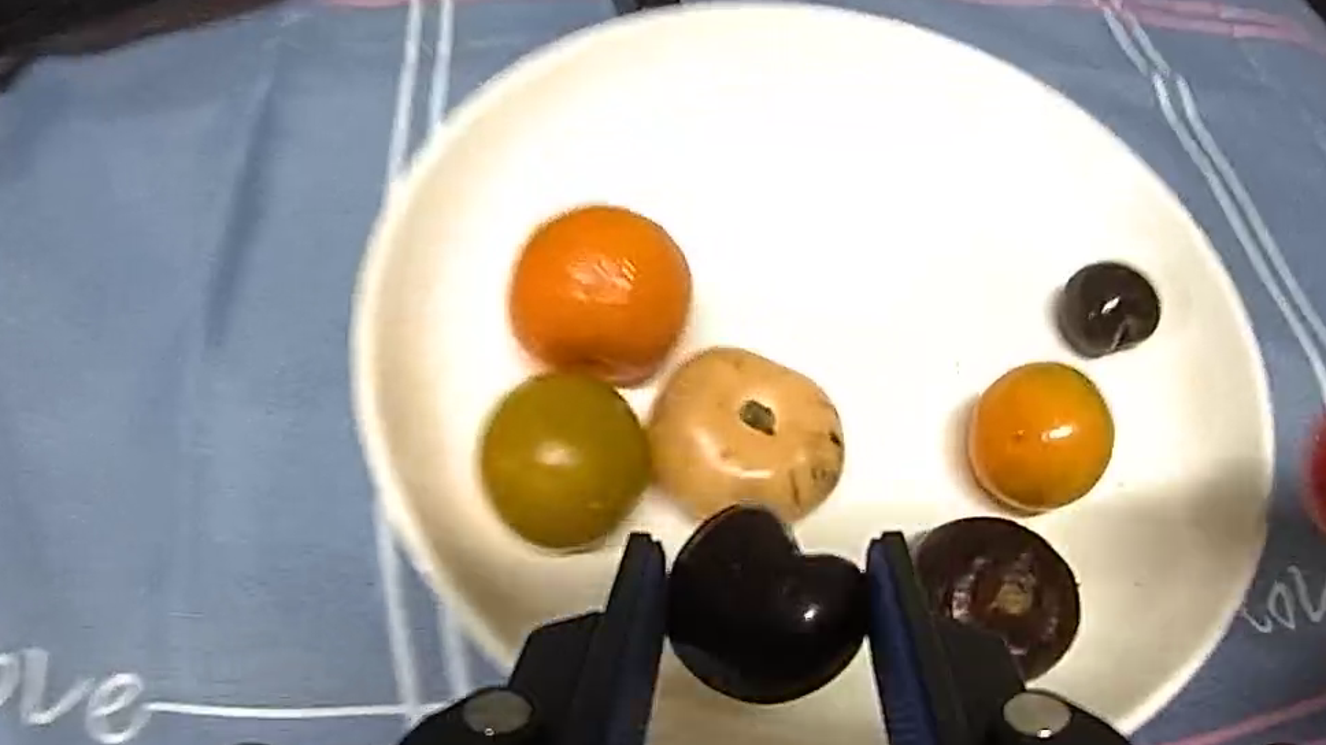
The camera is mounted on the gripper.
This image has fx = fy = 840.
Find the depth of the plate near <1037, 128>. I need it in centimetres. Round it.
28 cm.

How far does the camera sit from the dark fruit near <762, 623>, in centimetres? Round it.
11 cm.

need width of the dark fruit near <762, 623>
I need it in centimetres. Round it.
3 cm.

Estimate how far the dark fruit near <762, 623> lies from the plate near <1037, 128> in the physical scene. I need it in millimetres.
226 mm.

